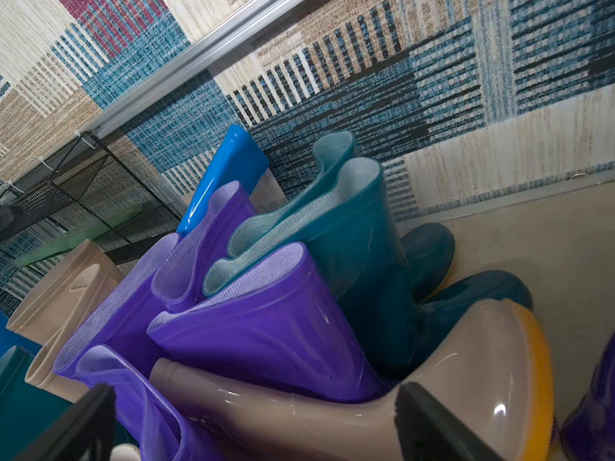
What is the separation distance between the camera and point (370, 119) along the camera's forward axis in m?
0.488

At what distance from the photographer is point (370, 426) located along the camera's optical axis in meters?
0.255

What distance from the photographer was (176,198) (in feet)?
2.059

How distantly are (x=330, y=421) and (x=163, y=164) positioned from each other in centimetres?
50.9

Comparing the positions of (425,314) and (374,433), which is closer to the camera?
(374,433)

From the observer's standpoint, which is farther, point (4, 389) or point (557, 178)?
point (557, 178)

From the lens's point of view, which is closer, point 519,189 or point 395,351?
point 395,351

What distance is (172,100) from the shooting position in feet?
1.564

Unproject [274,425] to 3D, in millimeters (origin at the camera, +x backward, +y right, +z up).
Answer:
(-251, -28, -148)

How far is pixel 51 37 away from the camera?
0.407 m

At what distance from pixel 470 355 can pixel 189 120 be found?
19.09 inches

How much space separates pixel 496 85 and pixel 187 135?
0.461 m

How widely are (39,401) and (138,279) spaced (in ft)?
0.643

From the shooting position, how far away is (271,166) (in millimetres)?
555

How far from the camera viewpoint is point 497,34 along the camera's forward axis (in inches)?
16.10

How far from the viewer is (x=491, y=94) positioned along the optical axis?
45.5 cm

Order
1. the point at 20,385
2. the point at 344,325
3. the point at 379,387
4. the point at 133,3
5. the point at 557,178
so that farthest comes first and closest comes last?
the point at 557,178
the point at 133,3
the point at 20,385
the point at 379,387
the point at 344,325

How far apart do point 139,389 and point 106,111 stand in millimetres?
426

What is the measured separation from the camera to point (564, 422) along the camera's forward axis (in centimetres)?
33.3

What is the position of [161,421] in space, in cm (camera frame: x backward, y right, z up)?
(-19.6, -9.9, -12.1)

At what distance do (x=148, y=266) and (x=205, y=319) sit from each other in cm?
12.8

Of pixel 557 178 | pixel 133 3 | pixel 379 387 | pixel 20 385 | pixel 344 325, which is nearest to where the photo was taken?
pixel 344 325

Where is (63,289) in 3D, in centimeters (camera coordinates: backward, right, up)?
(-42.1, -37.6, -8.4)
